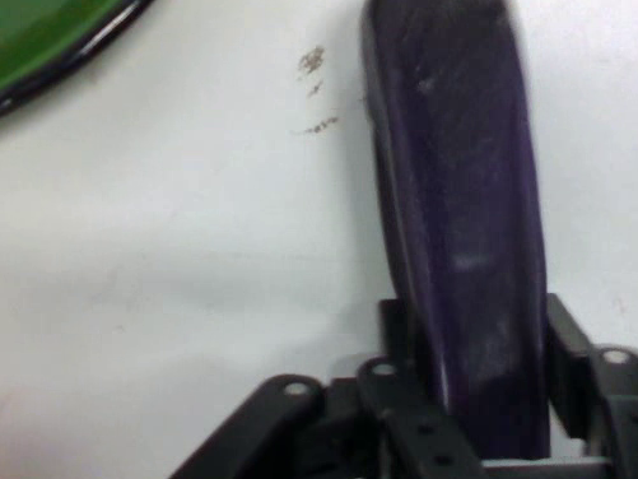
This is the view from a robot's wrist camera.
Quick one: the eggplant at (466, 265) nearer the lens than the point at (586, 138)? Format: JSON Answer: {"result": true}
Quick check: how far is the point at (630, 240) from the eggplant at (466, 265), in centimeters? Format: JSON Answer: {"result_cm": 7.1}
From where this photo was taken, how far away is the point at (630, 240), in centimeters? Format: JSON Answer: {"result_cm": 21.4}
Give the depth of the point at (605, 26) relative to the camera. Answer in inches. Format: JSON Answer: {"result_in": 8.9}
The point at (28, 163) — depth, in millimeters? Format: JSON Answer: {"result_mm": 215}
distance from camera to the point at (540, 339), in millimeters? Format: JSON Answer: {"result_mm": 169}
